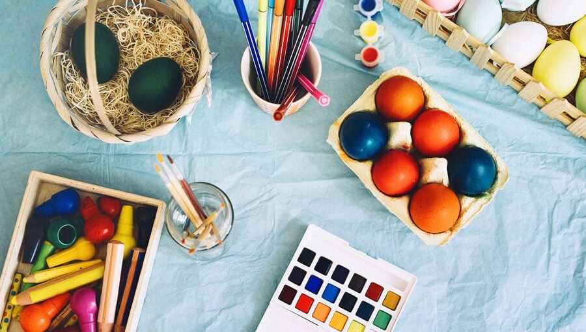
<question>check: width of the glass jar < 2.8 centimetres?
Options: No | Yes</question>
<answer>No</answer>
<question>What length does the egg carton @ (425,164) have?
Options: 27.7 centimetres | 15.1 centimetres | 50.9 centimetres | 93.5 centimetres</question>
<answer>15.1 centimetres</answer>
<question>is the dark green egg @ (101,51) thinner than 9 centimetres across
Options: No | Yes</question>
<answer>Yes</answer>
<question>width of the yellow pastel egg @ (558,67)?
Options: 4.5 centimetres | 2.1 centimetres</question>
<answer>4.5 centimetres</answer>
